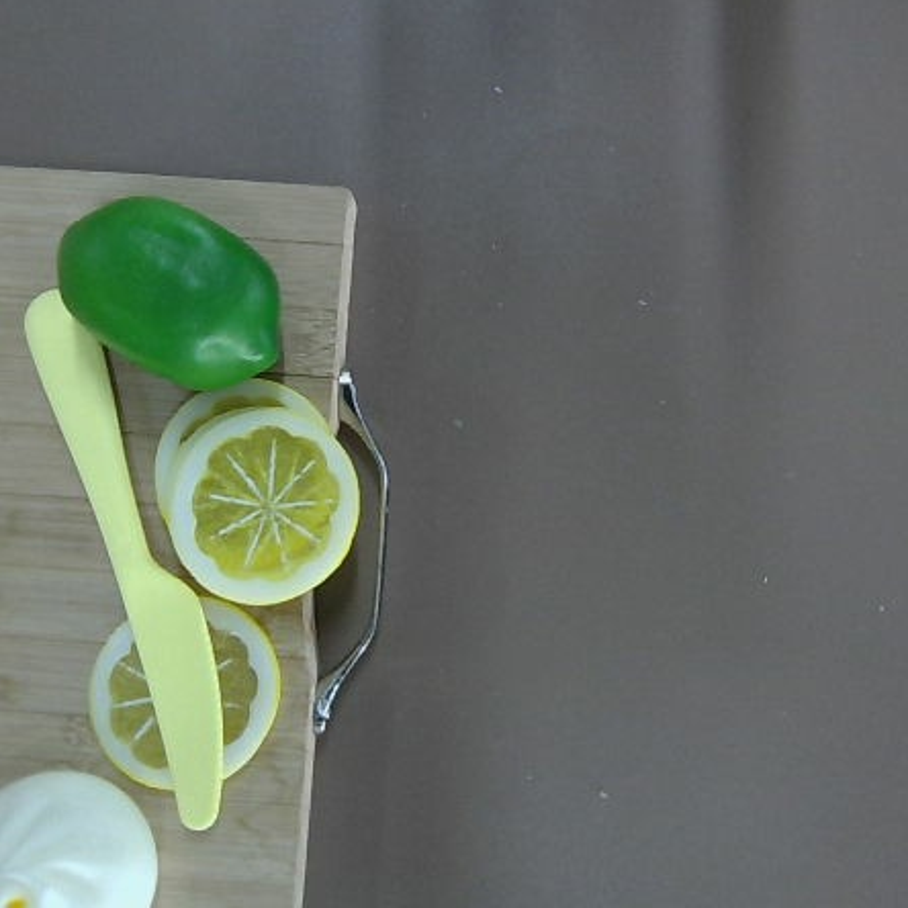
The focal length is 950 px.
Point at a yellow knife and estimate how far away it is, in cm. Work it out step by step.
Location: (162, 610)
Edge pixels: (55, 291), (220, 803)
Apparent size = sqrt((220 - 55)^2 + (803 - 291)^2) = 538 px
Real size ≈ 16.9 cm
Distance from the camera = focal length * real size / apparent size = 950 * 16.9 / 538 = 29.8 cm
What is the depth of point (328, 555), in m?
0.286
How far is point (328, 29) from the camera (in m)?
0.340
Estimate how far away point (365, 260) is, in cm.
33.0
